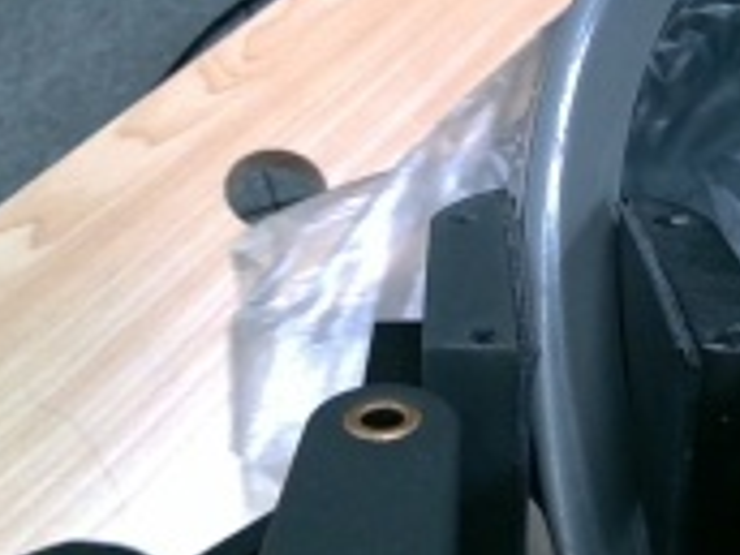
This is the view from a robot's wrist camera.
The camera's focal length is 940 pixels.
### How far off is the point at column 101, row 114 from whoever took this picture? Use a full sentence.
The point at column 101, row 114 lies at roughly 4.2 feet from the camera.

### What depth does the camera see the point at column 221, row 440 at? Use a full sentence.
The point at column 221, row 440 appears at a camera distance of 1.3 feet.

### The point at column 419, row 552 is how far from the camera? Use a full sentence.
Looking through the camera, the point at column 419, row 552 is about 0.2 feet away.

### please estimate depth for the point at column 58, row 49
Use a full sentence.
The point at column 58, row 49 is at a depth of 4.4 feet.

### From the camera, how far is the point at column 320, row 92? Use a full sentence.
The point at column 320, row 92 appears at a camera distance of 1.6 feet.

### Please verify whether the lens is less than 3 feet from the point at column 2, row 58. Yes or no?
No

### If I'm looking through this camera, how far away is the point at column 36, row 88? Use a full sentence.
The estimated depth of the point at column 36, row 88 from the camera is 4.2 feet.

### How much distance lies between the point at column 101, row 114 and the point at column 320, row 92, point to point? Use a full sentence.
The real-world distance between the point at column 101, row 114 and the point at column 320, row 92 is approximately 2.8 feet.

